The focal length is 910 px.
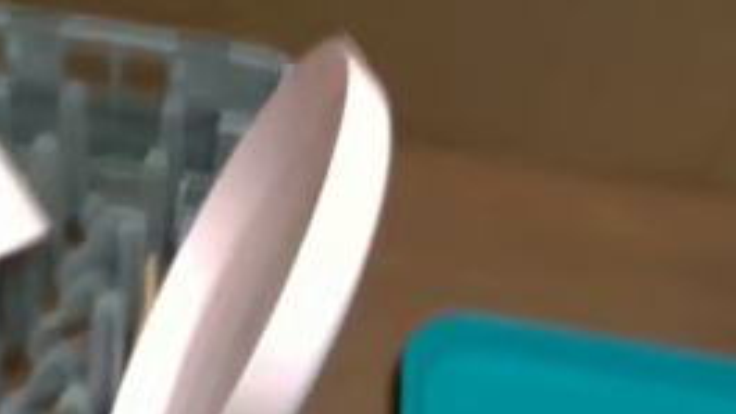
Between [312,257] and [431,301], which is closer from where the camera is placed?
[312,257]

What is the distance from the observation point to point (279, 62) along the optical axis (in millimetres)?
500

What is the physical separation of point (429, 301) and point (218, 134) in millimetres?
156

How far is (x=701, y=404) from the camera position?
0.496 m

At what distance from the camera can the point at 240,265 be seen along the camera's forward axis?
1.179 ft

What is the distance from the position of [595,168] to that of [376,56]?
0.186 metres

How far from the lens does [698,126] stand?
26.53 inches

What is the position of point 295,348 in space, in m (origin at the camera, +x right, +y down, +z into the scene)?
(-0.018, 0.034, 0.215)

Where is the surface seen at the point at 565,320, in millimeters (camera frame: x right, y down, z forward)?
(114, 68, 538)

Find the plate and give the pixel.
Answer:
[254,298]

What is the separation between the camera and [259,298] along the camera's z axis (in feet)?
1.086

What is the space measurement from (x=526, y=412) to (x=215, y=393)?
204mm

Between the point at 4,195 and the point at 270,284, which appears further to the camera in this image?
the point at 4,195

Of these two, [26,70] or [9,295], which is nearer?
[9,295]

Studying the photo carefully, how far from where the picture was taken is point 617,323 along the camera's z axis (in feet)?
1.789

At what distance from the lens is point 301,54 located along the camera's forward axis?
640 mm

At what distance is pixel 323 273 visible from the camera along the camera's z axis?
0.722 ft

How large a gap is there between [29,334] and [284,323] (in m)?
0.246
